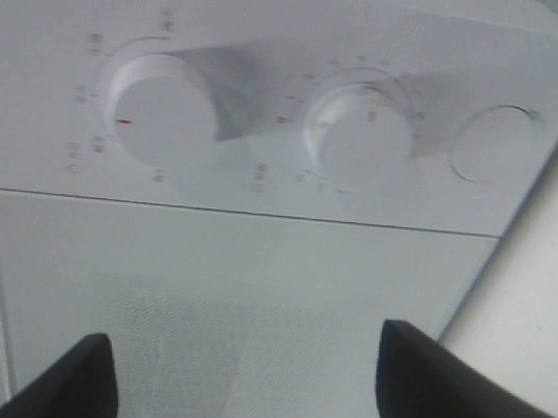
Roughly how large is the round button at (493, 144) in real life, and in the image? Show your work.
Actual size ≈ 3.5 cm
Opposite edges: (453, 144), (532, 144)
Apparent size = 532 - 453 = 79 px
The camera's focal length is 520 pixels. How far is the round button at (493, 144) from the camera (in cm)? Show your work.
Distance = focal length * actual size / apparent size = 520 * 3.5 / 79 = 23.0 cm
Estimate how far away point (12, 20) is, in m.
0.164
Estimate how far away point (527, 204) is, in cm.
23.6
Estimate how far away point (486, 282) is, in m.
0.251
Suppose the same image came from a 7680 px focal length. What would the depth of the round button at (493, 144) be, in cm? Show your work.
Distance = focal length * actual size / apparent size = 7680 * 3.5 / 79 = 340.3 cm
